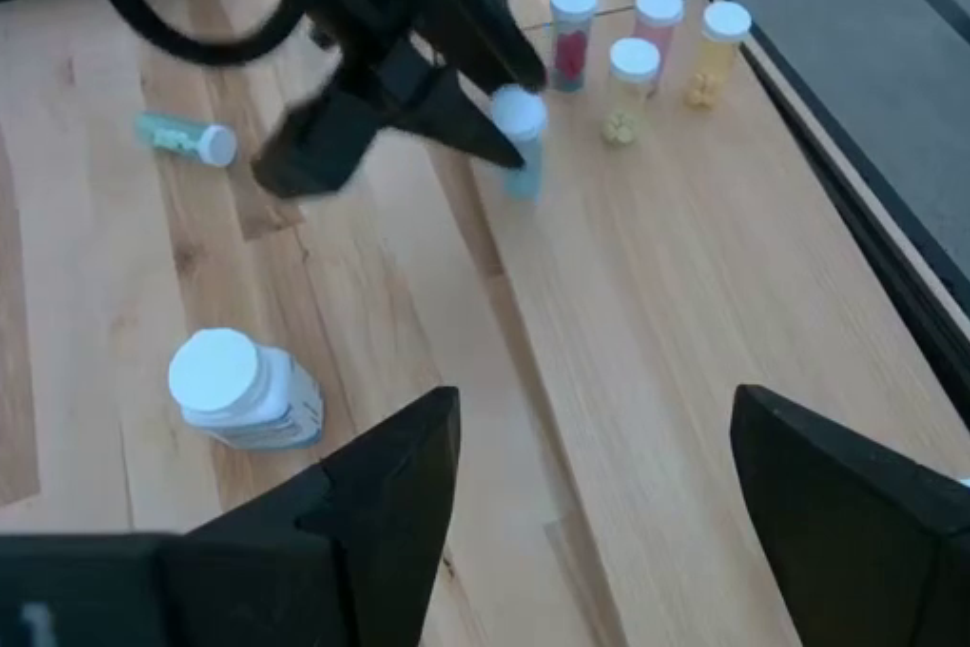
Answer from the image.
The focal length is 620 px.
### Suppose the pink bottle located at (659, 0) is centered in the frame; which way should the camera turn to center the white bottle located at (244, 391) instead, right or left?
left

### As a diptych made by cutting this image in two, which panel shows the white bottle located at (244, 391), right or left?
left

